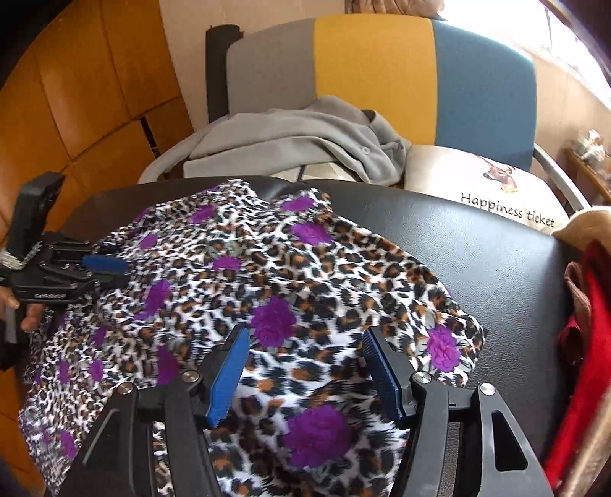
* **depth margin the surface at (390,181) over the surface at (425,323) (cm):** 41.5
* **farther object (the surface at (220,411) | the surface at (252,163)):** surface at (252,163)
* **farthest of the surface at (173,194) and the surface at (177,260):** surface at (173,194)
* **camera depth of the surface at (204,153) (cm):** 60.7
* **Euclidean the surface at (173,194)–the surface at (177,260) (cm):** 21.4
